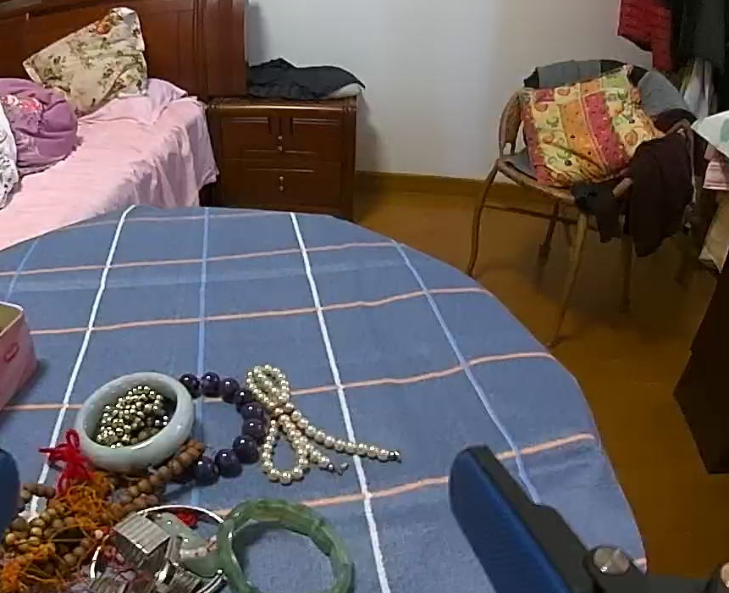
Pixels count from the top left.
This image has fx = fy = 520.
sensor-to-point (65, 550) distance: 0.20 m.
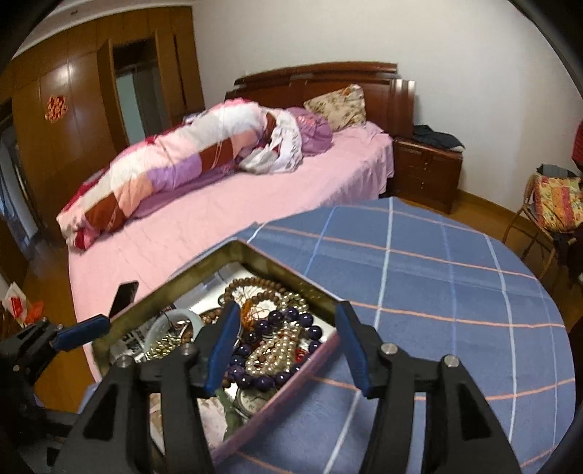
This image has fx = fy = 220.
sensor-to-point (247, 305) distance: 0.22 m.
